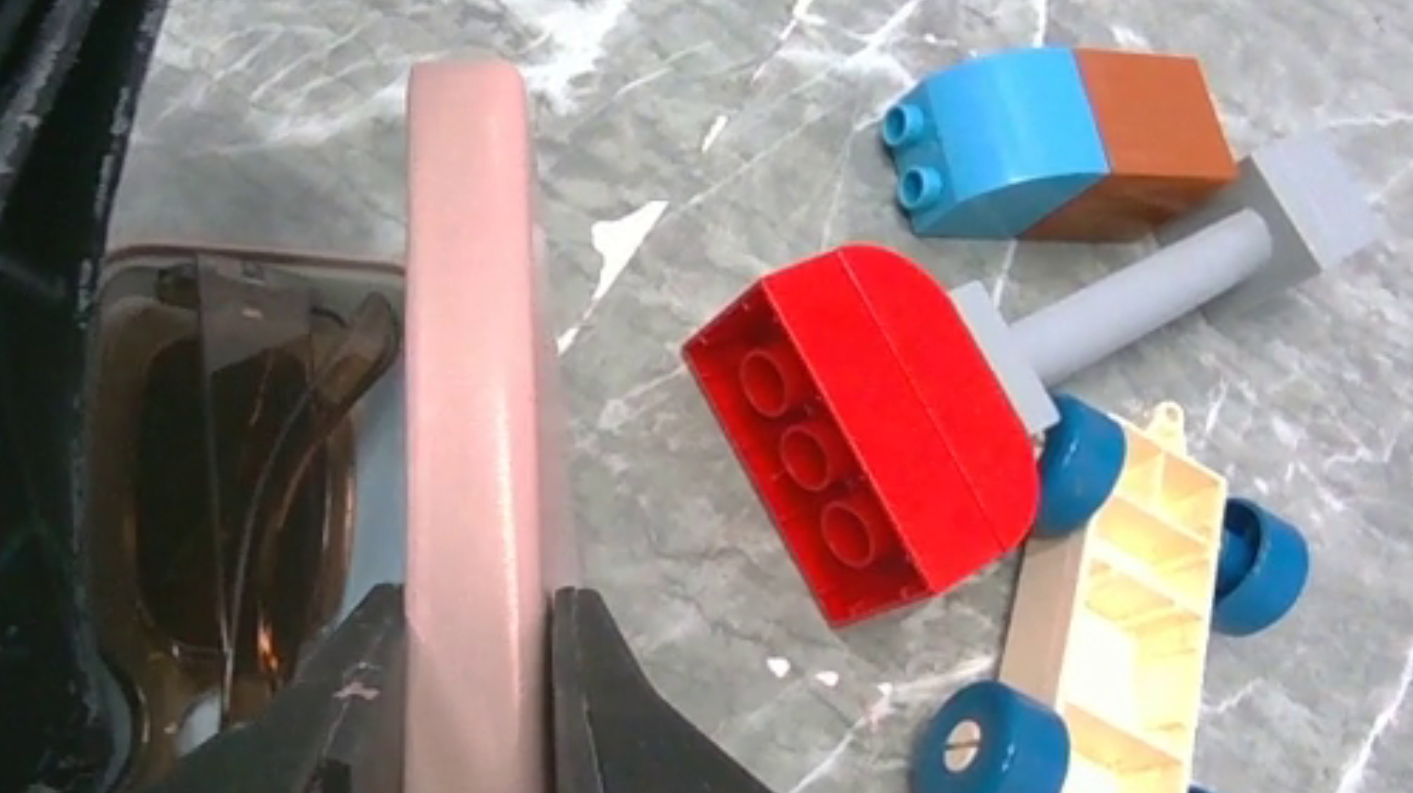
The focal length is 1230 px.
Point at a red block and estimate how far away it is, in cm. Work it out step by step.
Pixel: (867, 417)
Edge pixels: (787, 268), (956, 583)
Apparent size = √((956 − 787)² + (583 − 268)²) = 357 px
Actual size ≈ 6.3 cm
Distance = focal length × actual size / apparent size = 1230 × 6.3 / 357 = 21.7 cm
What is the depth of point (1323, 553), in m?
0.294
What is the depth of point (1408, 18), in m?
0.382
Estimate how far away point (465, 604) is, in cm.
12.7
